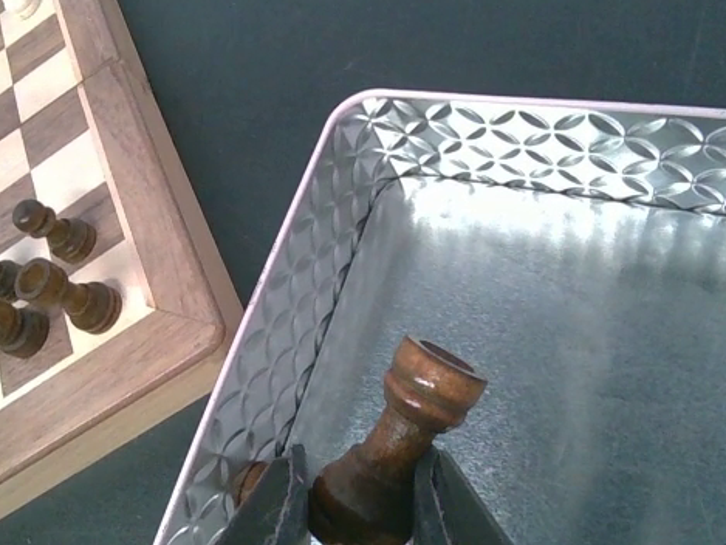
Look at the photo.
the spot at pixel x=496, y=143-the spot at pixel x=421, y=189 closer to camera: the spot at pixel x=496, y=143
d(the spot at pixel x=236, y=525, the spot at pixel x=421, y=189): 6 in
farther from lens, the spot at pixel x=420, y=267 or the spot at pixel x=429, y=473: the spot at pixel x=420, y=267
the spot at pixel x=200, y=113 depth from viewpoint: 10 in
